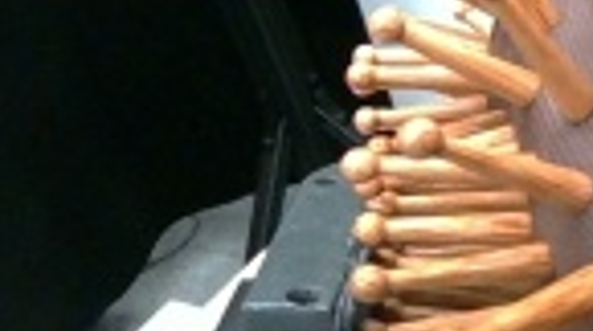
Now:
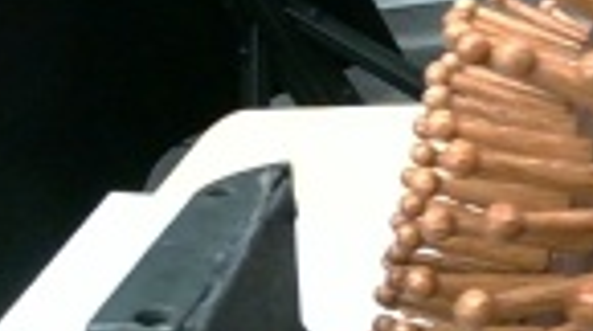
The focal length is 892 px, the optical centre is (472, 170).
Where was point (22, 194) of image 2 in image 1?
[32, 247]
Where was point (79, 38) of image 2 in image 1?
[116, 106]
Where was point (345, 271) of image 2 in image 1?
out of view
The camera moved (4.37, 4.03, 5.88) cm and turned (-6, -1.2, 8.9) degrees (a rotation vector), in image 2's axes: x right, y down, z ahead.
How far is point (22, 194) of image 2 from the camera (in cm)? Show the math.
Same point in image 1: (32, 247)
Lens distortion: small
With the camera's turn undone = (32, 247) rotated by (6, 1.2, -8.9) degrees = (68, 218)
Parallax in x = 68 - 22 = 46 px
Pixels from centre = 68 - 472 = -404 px
Depth = (focal length × move right - pixels from centre × move ahead) / parallax = (892 × 4.37 - (-404) × 5.88) / 46 = (3898.04 - (-2375.52)) / 46 = 6273.56 / 46 = 136.4 cm
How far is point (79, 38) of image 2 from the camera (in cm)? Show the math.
Same point in image 1: (116, 106)
Lens distortion: small
With the camera's turn undone = (116, 106) rotated by (6, 1.2, -8.9) degrees = (121, 67)
Parallax in x = 121 - 79 = 42 px
Pixels from centre = 121 - 472 = -351 px
Depth = (focal length × move right - pixels from centre × move ahead) / parallax = (892 × 4.37 - (-351) × 5.88) / 42 = (3898.04 - (-2063.88)) / 42 = 5961.92 / 42 = 142.0 cm
